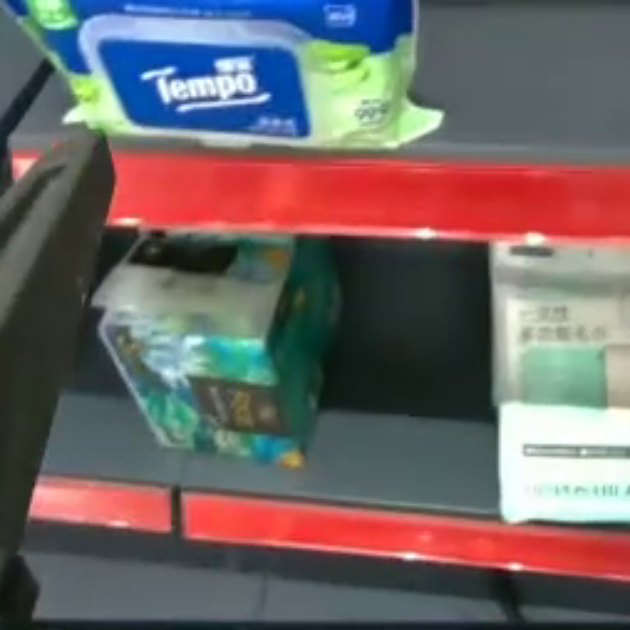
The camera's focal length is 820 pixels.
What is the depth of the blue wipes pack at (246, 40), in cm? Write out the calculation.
True size ≈ 17.0 cm
Endpoints: (37, 44), (414, 38)
Apparent size = √((414 − 37)² + (44 − 38)²) = 377 px
Distance from the camera = focal length × true size / apparent size = 820 × 17.0 / 377 = 37.0 cm
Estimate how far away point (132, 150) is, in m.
0.401
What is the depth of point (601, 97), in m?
0.413
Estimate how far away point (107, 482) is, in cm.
67.2
